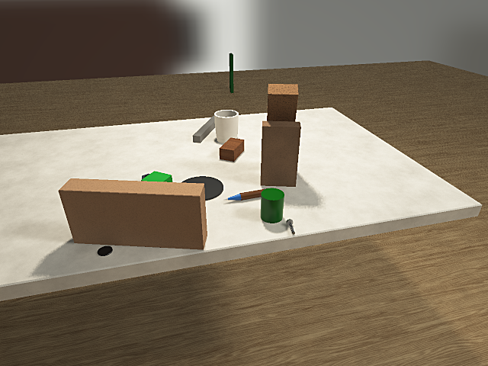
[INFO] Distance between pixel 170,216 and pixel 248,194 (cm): 19.6 centimetres
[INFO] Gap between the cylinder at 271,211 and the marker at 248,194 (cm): 4.3 centimetres
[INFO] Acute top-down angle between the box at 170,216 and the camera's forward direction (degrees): 86 degrees
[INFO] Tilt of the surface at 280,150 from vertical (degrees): 0 degrees
